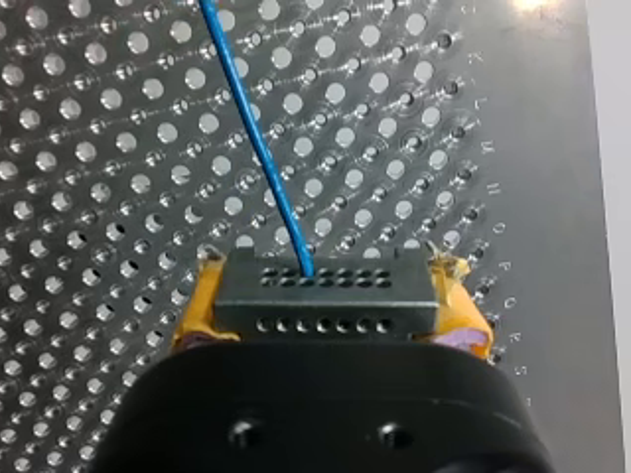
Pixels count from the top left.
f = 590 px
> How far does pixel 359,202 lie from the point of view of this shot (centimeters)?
Depth: 28.1 cm.
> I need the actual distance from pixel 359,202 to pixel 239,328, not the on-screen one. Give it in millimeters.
Somewhere around 166 mm.
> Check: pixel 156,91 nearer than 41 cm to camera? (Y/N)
Y
